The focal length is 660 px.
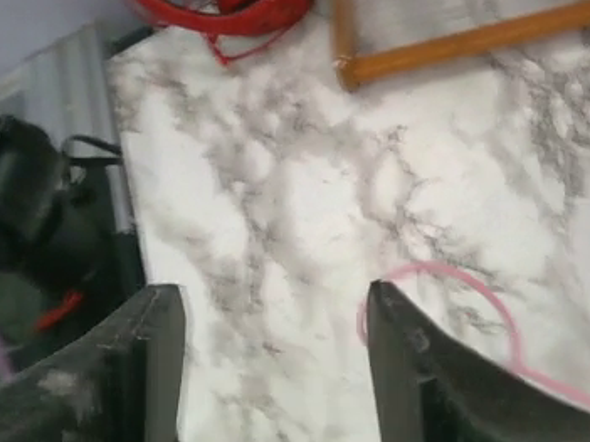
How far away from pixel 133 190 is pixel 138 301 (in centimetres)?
44.1

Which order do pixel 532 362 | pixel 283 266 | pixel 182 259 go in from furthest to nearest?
pixel 182 259, pixel 283 266, pixel 532 362

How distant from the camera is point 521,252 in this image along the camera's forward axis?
405mm

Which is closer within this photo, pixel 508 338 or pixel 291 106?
pixel 508 338

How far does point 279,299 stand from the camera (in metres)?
0.45

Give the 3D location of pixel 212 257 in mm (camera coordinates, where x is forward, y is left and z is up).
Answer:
(491, 61, -27)

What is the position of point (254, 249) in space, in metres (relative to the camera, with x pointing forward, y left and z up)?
(0.480, 0.029, -0.021)

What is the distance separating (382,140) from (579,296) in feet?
0.59

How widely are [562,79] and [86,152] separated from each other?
0.39 m

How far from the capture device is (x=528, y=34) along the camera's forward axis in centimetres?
45.7

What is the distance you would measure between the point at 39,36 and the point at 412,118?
1.414 ft

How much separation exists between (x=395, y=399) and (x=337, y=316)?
0.32 metres

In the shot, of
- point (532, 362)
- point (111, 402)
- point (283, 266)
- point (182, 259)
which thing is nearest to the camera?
point (111, 402)

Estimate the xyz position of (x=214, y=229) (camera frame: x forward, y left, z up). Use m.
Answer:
(0.504, 0.061, -0.006)

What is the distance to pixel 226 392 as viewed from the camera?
1.422ft

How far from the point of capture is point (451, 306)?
1.328 ft

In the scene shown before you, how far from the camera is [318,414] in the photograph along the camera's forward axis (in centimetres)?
40.3

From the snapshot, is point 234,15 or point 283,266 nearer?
point 283,266

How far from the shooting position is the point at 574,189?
412 millimetres

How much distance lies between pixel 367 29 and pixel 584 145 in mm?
206

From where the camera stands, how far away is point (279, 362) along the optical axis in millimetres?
429

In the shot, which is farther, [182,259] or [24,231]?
[182,259]

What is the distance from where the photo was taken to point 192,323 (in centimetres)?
46.9
